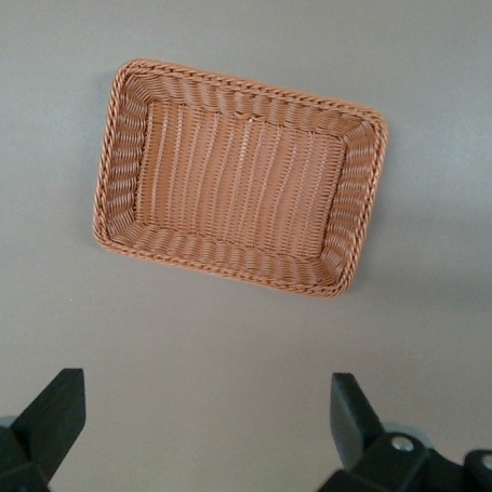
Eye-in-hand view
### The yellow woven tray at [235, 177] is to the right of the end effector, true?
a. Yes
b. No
a. Yes

